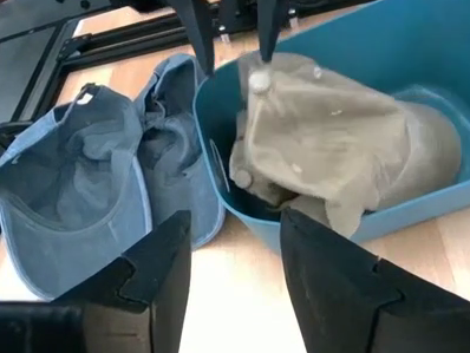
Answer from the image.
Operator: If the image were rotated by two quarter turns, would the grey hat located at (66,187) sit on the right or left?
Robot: right
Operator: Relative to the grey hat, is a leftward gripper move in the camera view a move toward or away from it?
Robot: toward
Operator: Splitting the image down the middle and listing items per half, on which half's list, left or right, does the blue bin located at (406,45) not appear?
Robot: left
